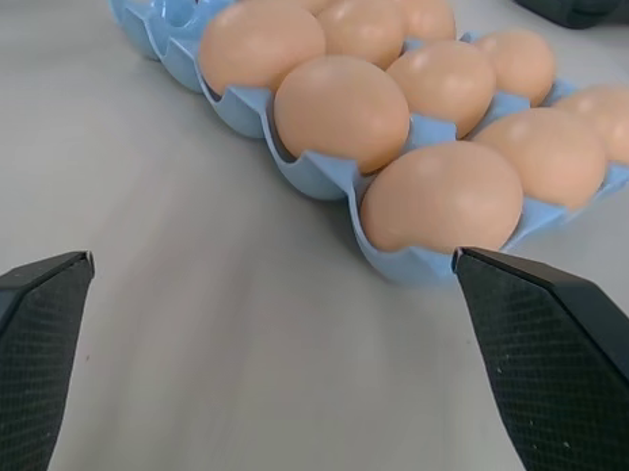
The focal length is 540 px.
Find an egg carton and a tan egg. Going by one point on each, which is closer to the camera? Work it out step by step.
Egg carton: at (166, 25), depth ≈ 25.4 cm
Tan egg: at (340, 108), depth ≈ 17.4 cm
Comparison: 17.4 < 25.4
Answer: tan egg
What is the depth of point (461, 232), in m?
0.149
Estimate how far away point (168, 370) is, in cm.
14.1
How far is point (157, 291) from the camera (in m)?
0.161
